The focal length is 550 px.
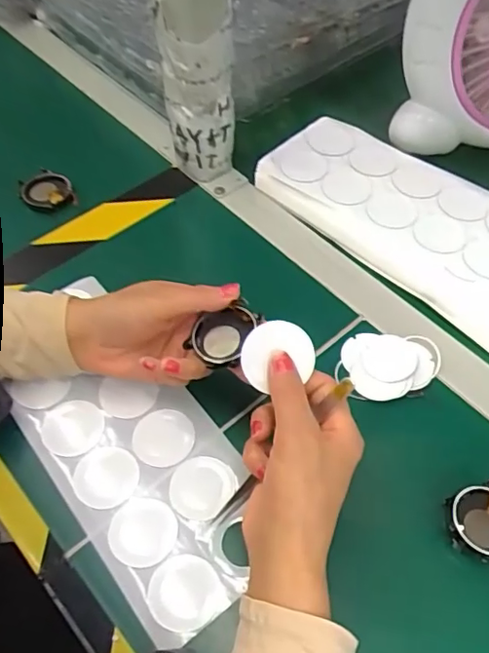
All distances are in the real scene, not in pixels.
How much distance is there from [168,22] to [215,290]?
0.216 meters

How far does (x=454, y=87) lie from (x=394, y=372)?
0.290 meters

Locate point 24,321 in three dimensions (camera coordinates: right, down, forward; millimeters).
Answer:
(-147, -3, 375)

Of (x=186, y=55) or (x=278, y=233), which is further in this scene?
(x=278, y=233)

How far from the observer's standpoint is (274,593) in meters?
0.268

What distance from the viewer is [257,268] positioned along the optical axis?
49.0 centimetres

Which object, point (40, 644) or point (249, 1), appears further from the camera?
point (249, 1)

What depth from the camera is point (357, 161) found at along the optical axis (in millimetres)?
517

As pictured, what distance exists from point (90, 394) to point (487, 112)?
465 mm

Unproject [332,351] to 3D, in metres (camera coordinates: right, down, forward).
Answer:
(0.070, 0.020, 0.435)

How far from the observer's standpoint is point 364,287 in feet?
1.549

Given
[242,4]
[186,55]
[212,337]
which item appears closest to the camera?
[212,337]

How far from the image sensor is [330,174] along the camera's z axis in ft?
1.655

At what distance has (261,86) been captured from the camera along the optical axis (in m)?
0.578

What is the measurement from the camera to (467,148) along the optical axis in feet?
1.852

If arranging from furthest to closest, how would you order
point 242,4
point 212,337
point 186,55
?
point 242,4 → point 186,55 → point 212,337

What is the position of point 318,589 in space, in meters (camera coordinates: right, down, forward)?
(0.036, 0.130, 0.269)

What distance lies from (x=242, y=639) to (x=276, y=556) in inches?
1.83

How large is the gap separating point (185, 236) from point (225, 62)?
0.480 ft

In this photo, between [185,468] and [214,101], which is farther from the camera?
[214,101]

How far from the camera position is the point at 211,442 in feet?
1.283

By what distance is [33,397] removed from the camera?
1.327 feet

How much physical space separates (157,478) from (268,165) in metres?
0.294
